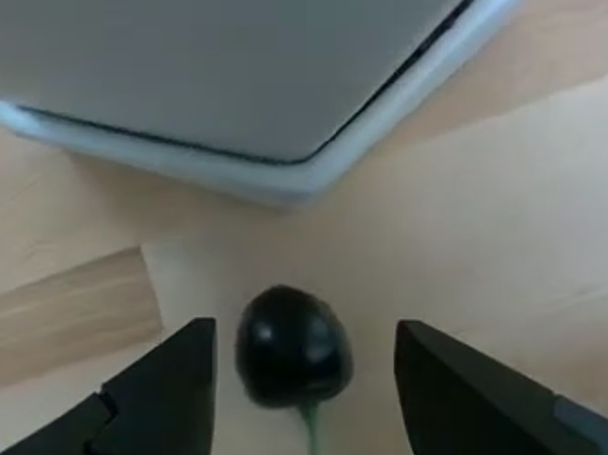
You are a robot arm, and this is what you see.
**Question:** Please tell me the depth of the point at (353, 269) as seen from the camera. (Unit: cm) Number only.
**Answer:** 15

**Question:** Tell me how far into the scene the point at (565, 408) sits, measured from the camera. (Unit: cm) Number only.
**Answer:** 7

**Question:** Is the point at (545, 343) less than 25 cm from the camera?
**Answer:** Yes.

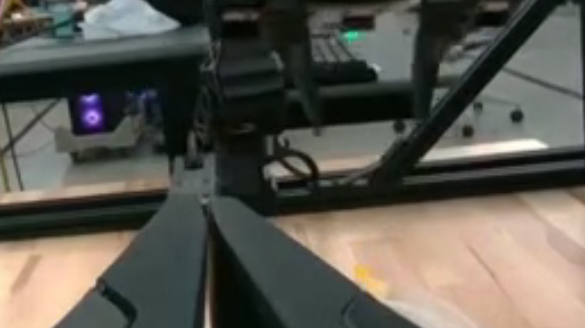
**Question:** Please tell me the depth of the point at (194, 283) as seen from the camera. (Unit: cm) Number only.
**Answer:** 8

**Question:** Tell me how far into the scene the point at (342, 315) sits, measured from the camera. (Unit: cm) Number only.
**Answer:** 7

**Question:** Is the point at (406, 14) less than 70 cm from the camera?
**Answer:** Yes.

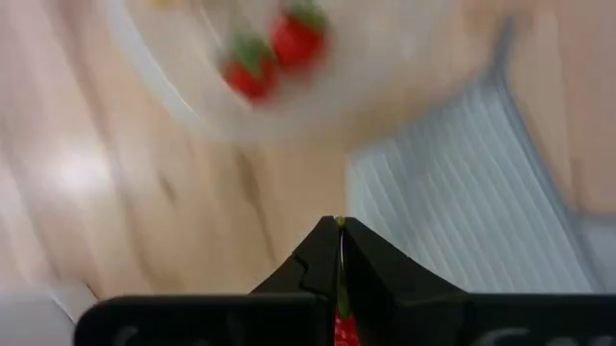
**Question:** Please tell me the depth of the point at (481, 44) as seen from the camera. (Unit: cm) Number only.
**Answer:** 19

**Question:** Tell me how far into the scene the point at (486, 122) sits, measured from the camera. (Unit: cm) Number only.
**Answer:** 19

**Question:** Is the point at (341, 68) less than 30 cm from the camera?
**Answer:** Yes.

